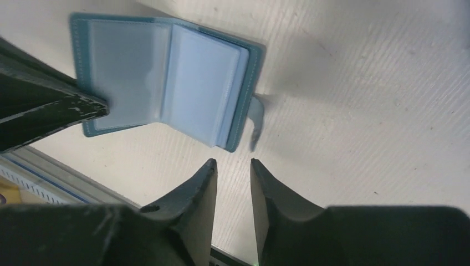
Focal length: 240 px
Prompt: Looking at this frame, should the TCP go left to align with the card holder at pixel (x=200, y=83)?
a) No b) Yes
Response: b

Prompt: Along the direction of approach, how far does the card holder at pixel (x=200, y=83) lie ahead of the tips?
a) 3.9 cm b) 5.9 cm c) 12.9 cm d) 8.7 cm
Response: d

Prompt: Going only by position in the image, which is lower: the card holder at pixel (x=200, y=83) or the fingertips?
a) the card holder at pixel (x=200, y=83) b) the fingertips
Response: b

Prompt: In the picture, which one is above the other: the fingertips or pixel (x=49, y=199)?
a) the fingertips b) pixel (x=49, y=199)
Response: a

